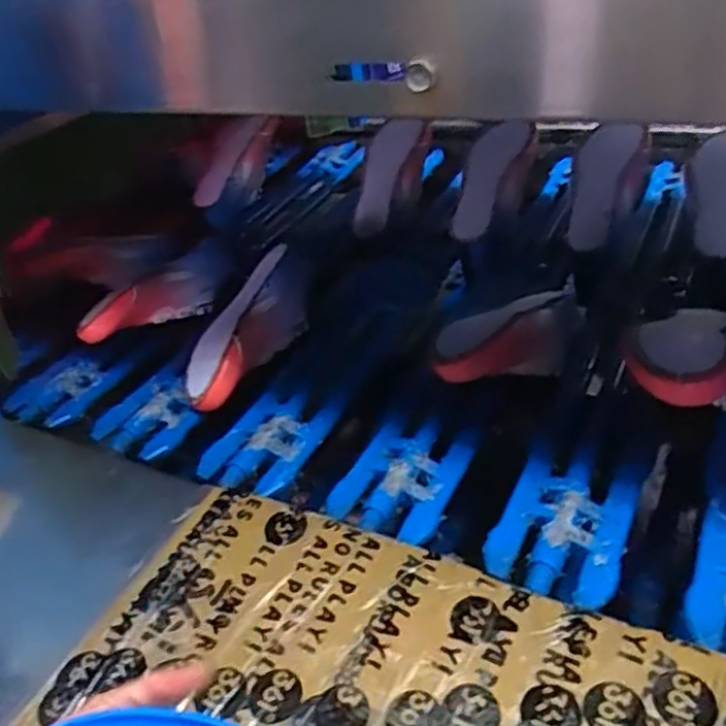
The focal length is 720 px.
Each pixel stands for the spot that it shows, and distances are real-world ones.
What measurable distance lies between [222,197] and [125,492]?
0.546m

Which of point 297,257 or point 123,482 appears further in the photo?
point 297,257

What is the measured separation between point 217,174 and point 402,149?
287 mm

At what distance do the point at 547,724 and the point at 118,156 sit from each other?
2.590 ft

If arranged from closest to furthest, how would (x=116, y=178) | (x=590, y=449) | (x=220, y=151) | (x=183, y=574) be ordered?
(x=183, y=574)
(x=590, y=449)
(x=116, y=178)
(x=220, y=151)

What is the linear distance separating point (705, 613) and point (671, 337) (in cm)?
20.8

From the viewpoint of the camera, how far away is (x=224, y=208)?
1075mm

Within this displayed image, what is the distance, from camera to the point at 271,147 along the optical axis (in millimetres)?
1215

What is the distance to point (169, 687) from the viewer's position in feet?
1.201

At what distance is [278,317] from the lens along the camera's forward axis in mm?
784

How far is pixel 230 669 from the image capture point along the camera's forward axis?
18.60 inches

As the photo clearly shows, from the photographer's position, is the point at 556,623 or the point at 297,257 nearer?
the point at 556,623

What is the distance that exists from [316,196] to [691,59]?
56.8 centimetres

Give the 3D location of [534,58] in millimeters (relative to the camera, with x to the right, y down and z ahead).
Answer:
(189, -336, 776)

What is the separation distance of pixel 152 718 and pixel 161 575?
0.631 ft

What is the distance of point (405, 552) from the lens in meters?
0.525

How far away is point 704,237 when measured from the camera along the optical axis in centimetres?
75.7

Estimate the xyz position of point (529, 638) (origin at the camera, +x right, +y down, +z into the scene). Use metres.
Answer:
(0.104, 0.172, 0.458)

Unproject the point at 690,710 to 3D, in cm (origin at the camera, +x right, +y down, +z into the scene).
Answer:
(18.1, 19.2, 41.0)

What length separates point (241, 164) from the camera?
104.4cm

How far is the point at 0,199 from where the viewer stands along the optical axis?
0.918 metres

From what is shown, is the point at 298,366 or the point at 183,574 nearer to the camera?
the point at 183,574

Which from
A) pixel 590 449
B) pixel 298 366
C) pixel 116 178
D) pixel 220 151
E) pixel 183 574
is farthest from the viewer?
pixel 220 151
